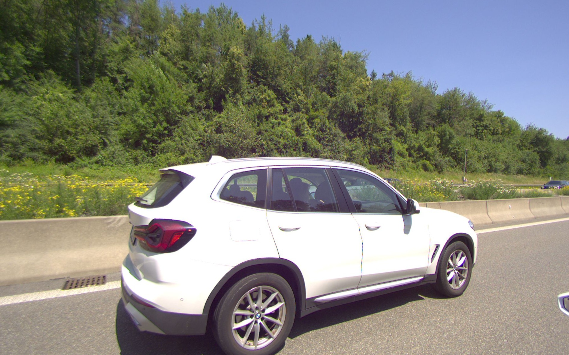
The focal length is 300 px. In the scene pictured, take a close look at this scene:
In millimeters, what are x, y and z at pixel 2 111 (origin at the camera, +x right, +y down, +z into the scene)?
(-22669, -5104, 23815)

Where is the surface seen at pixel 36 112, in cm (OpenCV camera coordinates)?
(-2278, -576, 2722)

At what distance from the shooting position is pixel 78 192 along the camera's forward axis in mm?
1996

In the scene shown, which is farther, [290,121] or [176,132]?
[290,121]

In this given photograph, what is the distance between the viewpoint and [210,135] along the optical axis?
31541 millimetres

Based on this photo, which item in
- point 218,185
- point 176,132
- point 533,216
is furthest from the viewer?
point 176,132

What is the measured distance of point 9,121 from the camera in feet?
82.0

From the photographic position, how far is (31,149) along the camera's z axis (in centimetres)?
2467

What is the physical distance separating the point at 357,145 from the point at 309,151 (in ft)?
24.4

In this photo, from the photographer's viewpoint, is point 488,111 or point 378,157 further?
point 488,111

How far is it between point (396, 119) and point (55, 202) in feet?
214

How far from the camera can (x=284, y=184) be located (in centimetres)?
434

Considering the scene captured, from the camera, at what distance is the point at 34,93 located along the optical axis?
93.6 ft

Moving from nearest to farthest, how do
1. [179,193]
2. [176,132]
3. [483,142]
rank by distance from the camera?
[179,193], [176,132], [483,142]

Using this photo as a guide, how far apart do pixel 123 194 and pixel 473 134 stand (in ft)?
280

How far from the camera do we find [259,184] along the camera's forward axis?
2584 mm

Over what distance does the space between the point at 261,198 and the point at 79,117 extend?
30.5m

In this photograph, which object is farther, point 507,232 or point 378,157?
point 378,157

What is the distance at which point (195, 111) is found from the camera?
38803 mm

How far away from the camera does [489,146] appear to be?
63.8 metres

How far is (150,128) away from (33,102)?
1000 centimetres

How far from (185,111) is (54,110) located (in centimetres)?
1426

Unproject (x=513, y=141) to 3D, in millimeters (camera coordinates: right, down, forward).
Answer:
(60538, -9161, 77840)
